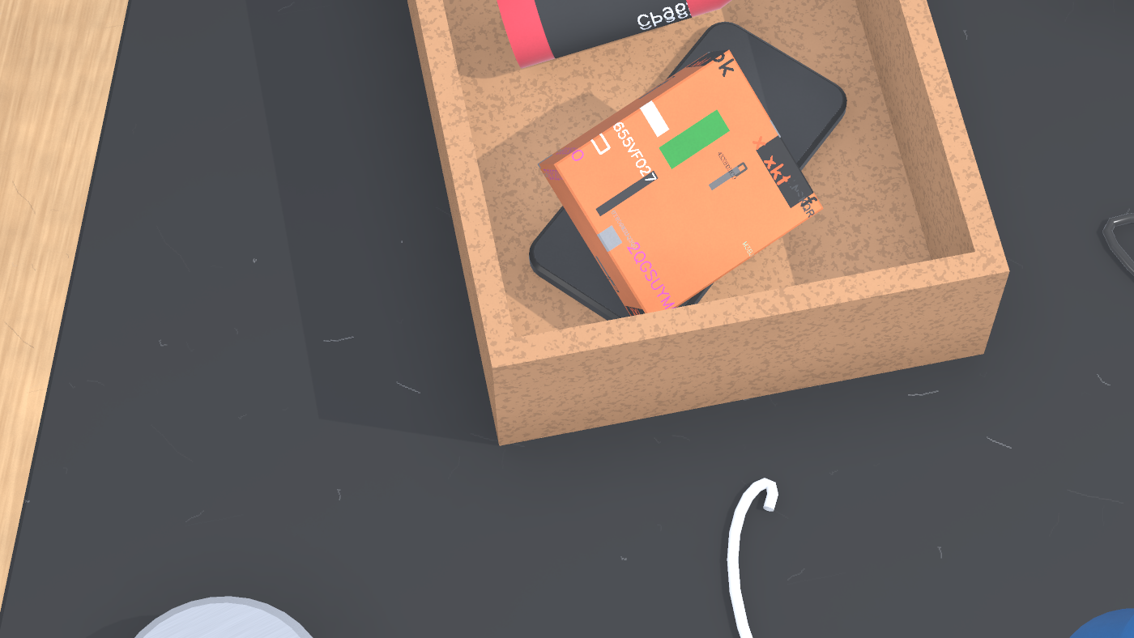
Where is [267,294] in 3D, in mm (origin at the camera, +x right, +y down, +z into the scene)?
(-123, -10, 1083)

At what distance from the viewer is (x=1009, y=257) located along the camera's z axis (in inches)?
42.78

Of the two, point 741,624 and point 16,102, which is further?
point 16,102

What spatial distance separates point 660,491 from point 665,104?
0.153m

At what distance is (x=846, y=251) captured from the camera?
108.5 centimetres

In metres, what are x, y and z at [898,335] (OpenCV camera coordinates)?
(0.130, 0.007, 1.034)

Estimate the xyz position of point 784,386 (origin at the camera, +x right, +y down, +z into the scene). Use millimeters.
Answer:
(87, 27, 1057)

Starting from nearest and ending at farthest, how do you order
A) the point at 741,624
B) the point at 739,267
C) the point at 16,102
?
1. the point at 741,624
2. the point at 739,267
3. the point at 16,102

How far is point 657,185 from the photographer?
1.034 m

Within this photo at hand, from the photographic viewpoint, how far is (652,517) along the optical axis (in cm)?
103.9

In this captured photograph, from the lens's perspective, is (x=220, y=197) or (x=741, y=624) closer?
(x=741, y=624)

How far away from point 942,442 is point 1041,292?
3.15 inches

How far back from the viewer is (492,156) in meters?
1.106

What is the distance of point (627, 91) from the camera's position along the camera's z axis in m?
1.119

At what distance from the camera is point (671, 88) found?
3.389 ft

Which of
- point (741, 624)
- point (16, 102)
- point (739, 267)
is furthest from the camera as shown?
point (16, 102)

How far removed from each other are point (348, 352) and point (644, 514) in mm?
139

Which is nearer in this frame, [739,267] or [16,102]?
[739,267]

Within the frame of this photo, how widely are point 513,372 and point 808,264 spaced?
0.513ft

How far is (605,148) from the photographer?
3.371 feet

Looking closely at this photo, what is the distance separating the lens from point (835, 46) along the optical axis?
1.128 meters

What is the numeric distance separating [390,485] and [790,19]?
27.1 cm

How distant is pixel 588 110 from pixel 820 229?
11.2 centimetres
